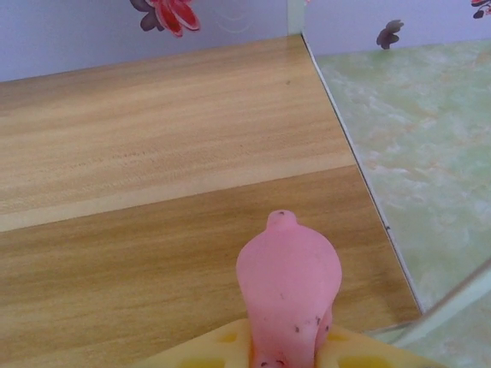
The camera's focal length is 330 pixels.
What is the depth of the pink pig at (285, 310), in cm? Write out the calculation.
Actual size ≈ 2.0 cm
Opposite edges: (244, 301), (331, 320)
Size in the image = √((331 − 244)² + (320 − 301)²) = 89 px
Distance from the camera = focal length × actual size / size in the image = 330 × 2.0 / 89 = 7.4 cm
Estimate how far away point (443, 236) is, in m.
0.321
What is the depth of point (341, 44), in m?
0.466
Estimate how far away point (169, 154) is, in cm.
17.6
